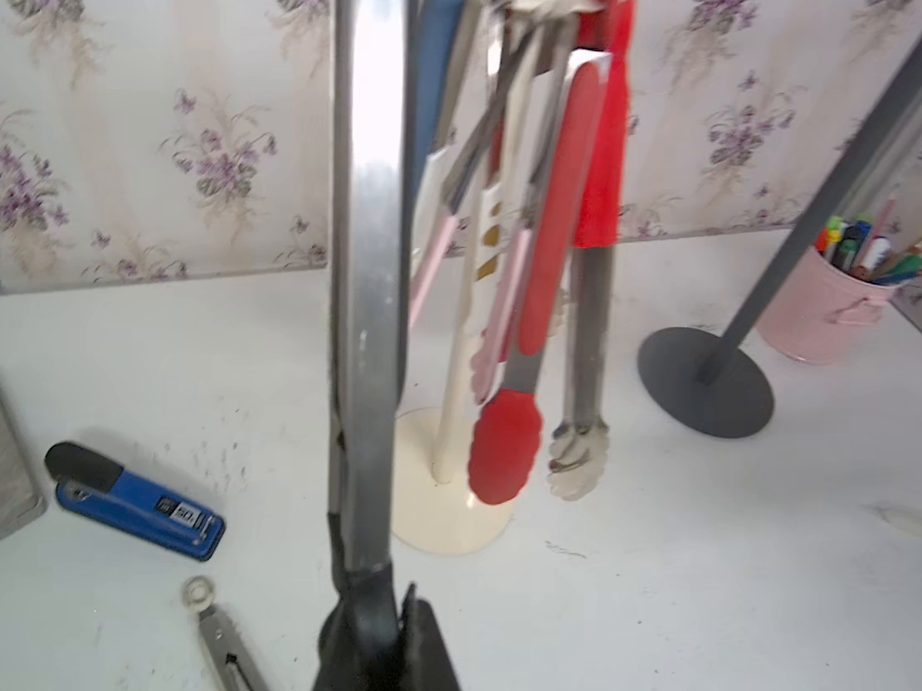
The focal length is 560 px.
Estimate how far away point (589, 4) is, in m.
0.218
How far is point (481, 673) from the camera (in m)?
0.419
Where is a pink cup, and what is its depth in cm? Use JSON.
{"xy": [810, 323], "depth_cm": 60.3}
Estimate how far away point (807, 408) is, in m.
0.593
